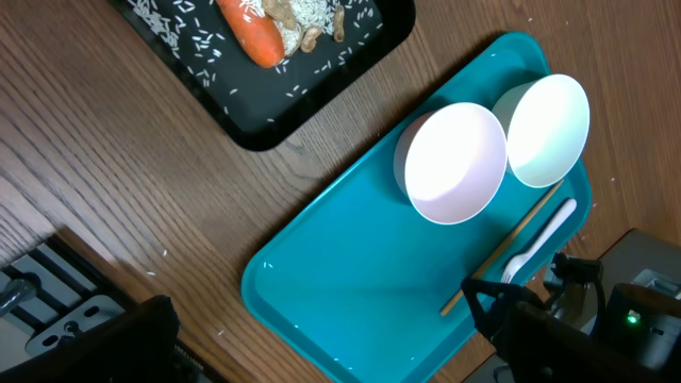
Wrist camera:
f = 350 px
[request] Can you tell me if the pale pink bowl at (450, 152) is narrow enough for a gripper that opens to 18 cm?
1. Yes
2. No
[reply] 1
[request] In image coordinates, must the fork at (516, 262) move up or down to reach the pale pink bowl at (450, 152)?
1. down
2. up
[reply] 2
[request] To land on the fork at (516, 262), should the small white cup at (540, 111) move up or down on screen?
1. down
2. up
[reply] 1
